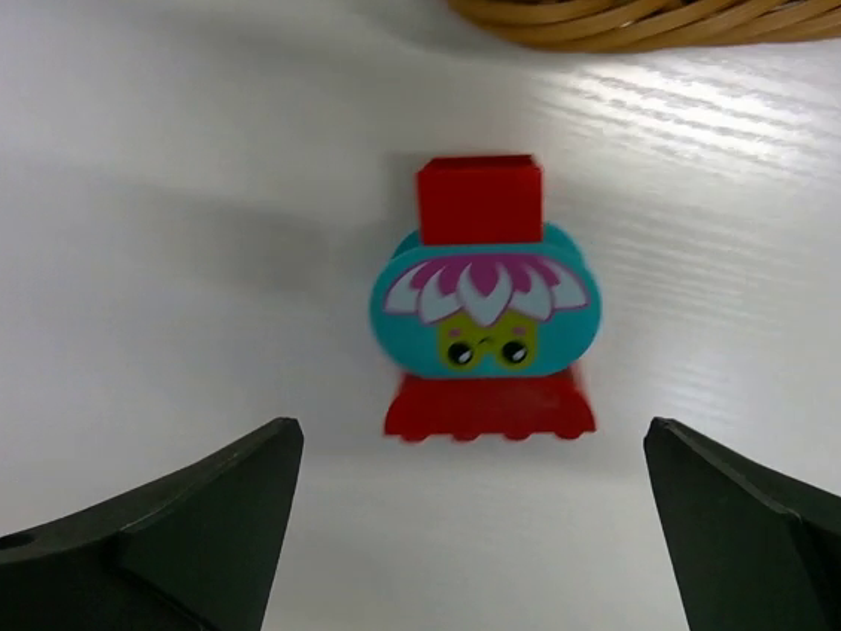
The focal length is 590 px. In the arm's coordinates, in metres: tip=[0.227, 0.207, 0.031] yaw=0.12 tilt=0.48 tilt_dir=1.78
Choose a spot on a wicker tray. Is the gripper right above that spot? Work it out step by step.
Wicker tray: pixel (539, 15)
Going straight down, the gripper lands at: (476, 388)
Gap right in the picture ~ 0.013 m
Gap up in the picture ~ 0.091 m
Picture right, in the arm's axes = (cos(yaw), sin(yaw)) = (cos(0.12), sin(0.12)) = (0.993, 0.120)
Picture up, in the arm's axes = (-sin(yaw), cos(yaw)) = (-0.120, 0.993)
Move = gap right * picture right + gap up * picture up = 0.013 * (0.993, 0.120) + 0.091 * (-0.120, 0.993) = (0.002, 0.092) m
New position = tip + move = (0.227, 0.207) + (0.002, 0.092) = (0.229, 0.299) m
Distance to move = sqrt(0.002**2 + 0.092**2) = 0.092 m
Lined up (within 0.02 m)? 0.092 >= 0.02, so no
